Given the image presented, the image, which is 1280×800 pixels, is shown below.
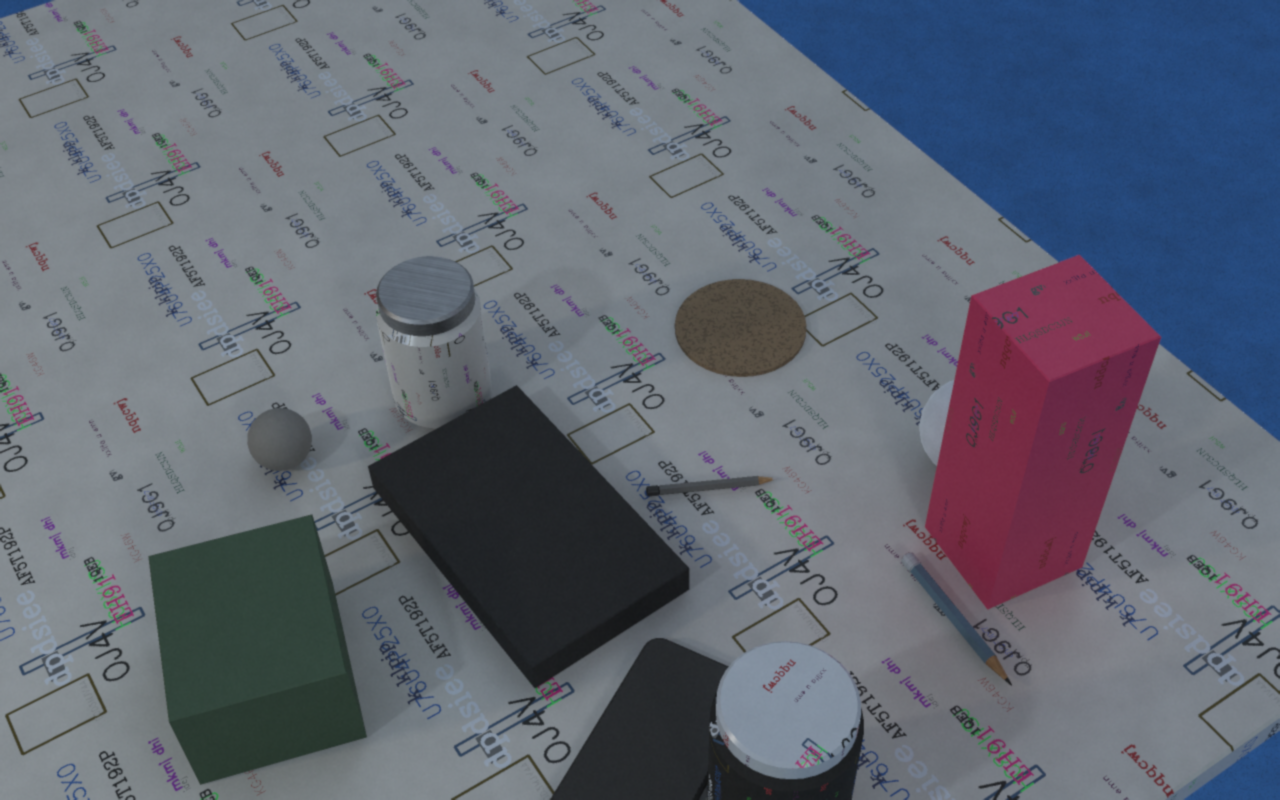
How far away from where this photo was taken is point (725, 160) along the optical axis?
4.093 feet

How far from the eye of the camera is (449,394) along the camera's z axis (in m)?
1.030

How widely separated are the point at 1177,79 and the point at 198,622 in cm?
211.7

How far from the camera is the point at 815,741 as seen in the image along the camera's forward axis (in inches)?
29.72

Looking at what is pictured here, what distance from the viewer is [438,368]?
1008mm

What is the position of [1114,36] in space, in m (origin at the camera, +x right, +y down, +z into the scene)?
(0.815, -0.624, 2.604)

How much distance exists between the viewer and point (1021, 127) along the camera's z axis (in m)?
2.446

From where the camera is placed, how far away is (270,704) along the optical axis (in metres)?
0.846

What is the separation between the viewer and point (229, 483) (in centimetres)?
103.2

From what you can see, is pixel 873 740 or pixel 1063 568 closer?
pixel 873 740

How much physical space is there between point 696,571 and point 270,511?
0.289 meters

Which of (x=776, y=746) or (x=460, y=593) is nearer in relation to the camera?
(x=776, y=746)

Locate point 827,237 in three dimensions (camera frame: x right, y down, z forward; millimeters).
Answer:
(146, -127, 1183)

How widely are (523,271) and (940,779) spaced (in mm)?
504

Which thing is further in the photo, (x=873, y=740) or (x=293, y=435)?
(x=293, y=435)

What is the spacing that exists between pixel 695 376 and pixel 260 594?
35.7 cm

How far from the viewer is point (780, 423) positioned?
105.8 cm
